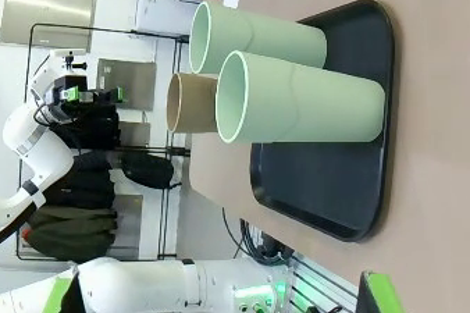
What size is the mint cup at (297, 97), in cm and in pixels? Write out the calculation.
Actual size ≈ 17.2 cm
Edge pixels: (216, 97), (384, 97)
Size in pixels = 384 − 216 = 168 px
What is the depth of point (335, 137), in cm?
49.3
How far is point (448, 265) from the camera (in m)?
0.393
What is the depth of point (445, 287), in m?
0.391
